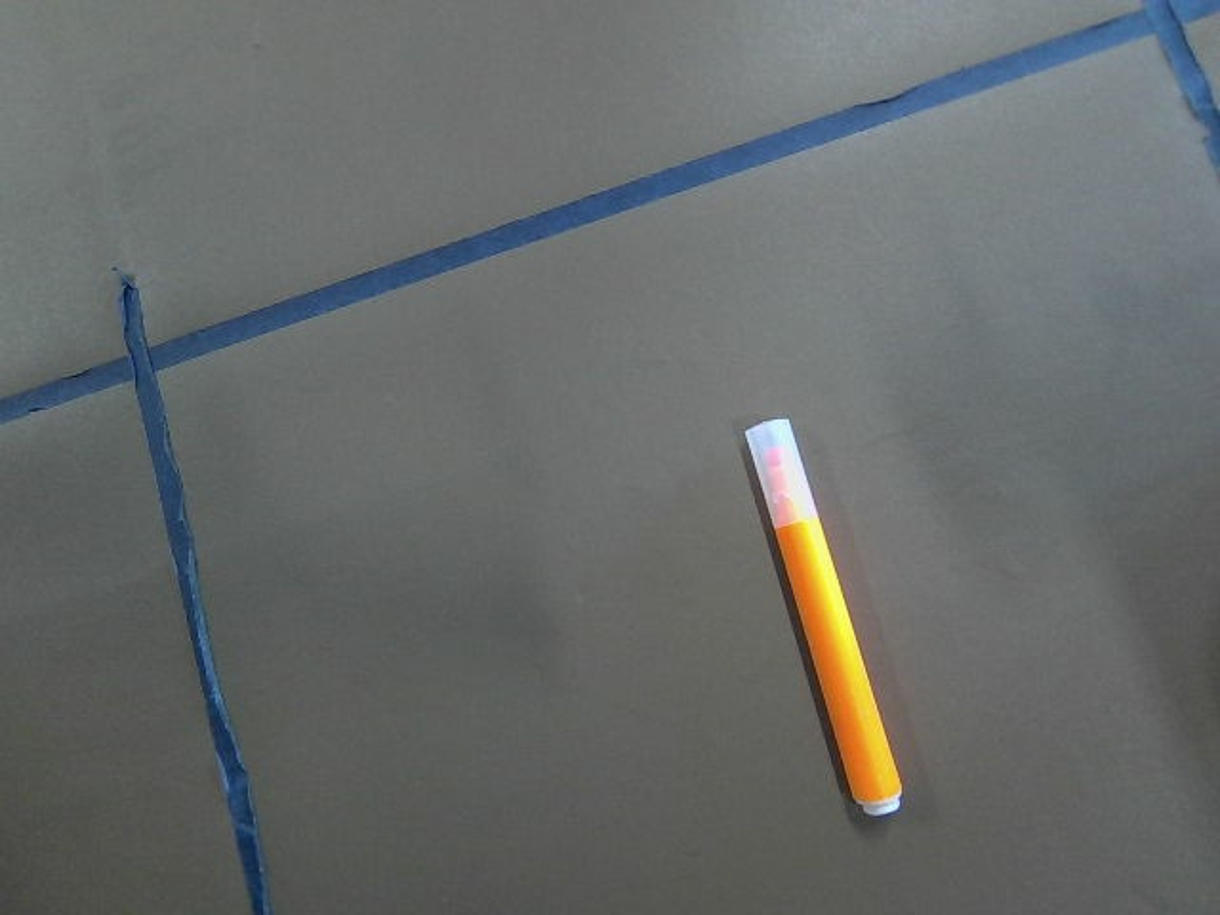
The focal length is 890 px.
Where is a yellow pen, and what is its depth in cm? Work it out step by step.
Position in the image: (845, 685)
Opposite edges: (768, 423), (883, 812)
Span in the image = √((883 - 768)² + (812 - 423)²) = 406 px
Physical span ≈ 13.4 cm
Distance from the camera = focal length · physical span / span in the image = 890 · 13.4 / 406 = 29.4 cm
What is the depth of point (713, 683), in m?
0.308
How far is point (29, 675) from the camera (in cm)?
34.0
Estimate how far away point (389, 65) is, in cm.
35.0
